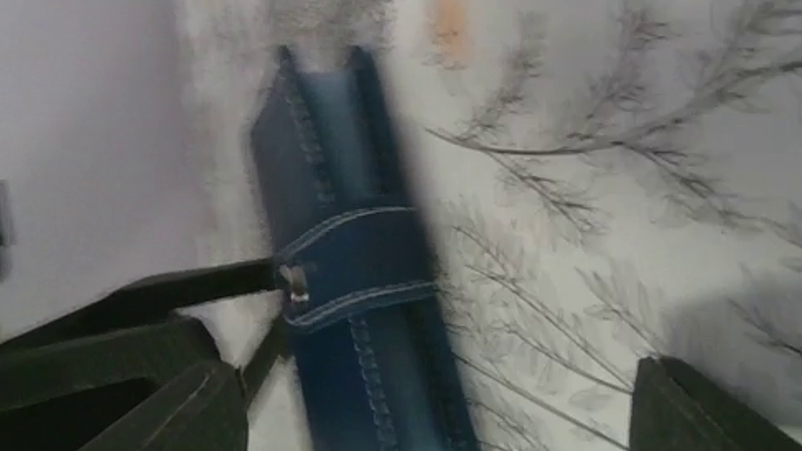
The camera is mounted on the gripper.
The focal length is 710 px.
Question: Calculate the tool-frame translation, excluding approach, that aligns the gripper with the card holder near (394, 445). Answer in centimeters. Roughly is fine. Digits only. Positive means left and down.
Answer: 1, 5

